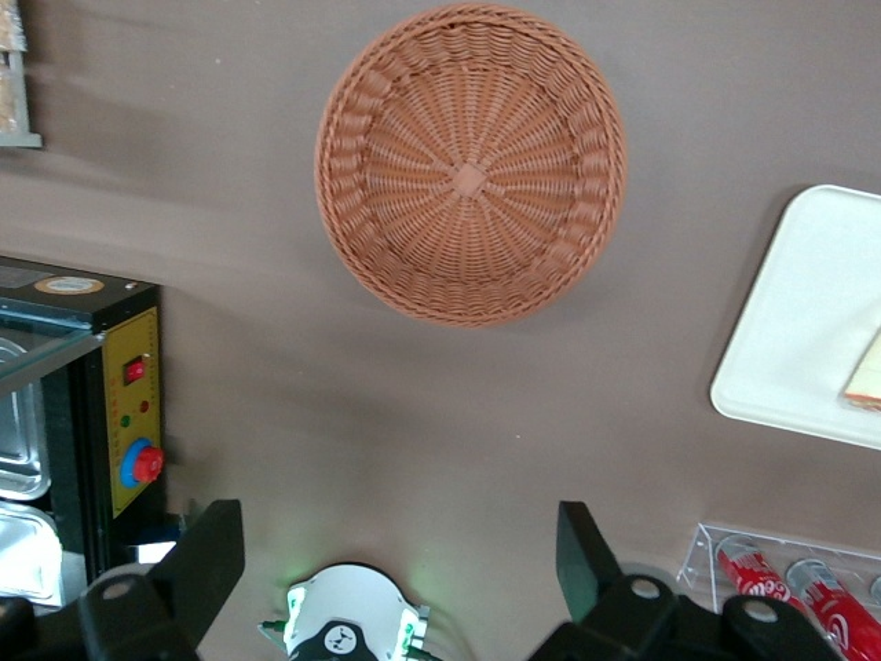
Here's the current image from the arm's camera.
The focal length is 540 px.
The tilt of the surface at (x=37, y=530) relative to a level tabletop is 6 deg.
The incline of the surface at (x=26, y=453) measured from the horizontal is 6 deg.
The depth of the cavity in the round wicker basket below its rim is 0.045m.
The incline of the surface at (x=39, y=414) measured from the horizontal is 30 deg.
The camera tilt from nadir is 19 deg.
